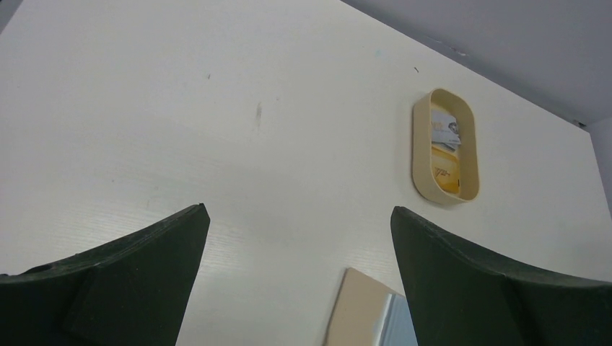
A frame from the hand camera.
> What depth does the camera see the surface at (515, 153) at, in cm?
62.5
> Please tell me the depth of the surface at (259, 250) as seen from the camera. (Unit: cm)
35.0
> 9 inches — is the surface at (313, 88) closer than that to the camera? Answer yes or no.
No.
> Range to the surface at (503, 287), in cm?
6.3
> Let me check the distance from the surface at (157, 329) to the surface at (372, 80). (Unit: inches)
19.0
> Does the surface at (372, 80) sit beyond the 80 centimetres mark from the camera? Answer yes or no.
No.
